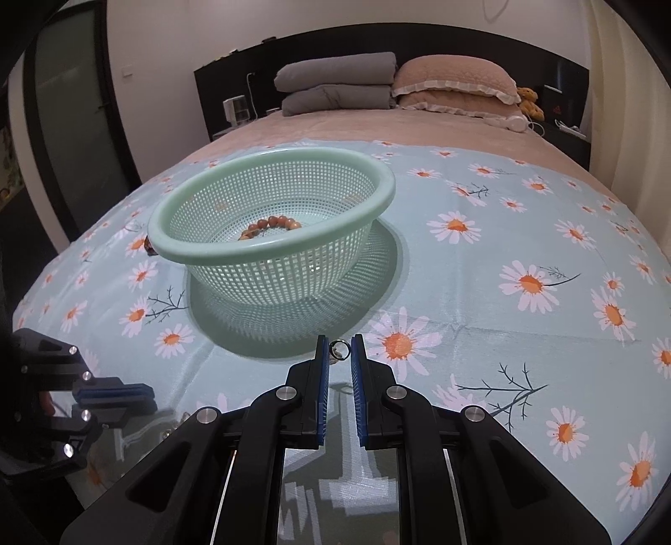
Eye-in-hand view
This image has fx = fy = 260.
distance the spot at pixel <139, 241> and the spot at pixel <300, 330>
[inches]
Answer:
Straight line: 12.9 inches.
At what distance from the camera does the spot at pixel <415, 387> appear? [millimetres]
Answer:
144 millimetres, roughly.
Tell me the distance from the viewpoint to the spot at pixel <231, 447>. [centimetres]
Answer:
Close to 6.4 centimetres.
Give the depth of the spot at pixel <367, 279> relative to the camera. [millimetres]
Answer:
I'd say 208 millimetres.
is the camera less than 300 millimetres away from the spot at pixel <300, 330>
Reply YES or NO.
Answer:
YES
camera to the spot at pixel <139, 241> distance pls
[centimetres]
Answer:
The depth is 31.7 centimetres.
